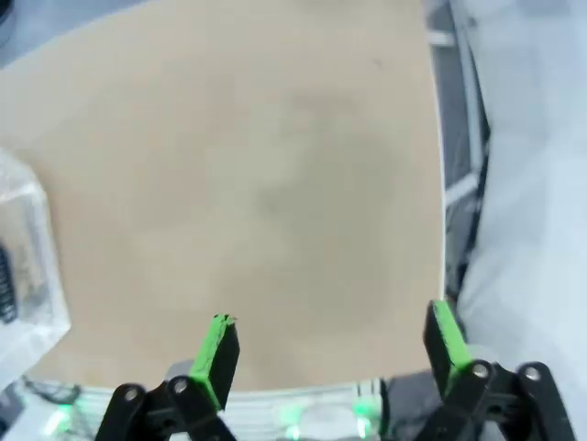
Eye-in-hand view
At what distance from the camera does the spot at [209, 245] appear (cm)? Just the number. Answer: 44.0
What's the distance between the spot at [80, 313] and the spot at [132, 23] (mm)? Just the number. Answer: 452
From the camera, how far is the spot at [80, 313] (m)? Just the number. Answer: 0.454
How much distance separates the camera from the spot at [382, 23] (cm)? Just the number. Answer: 38.2
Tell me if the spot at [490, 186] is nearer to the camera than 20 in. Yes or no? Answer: no
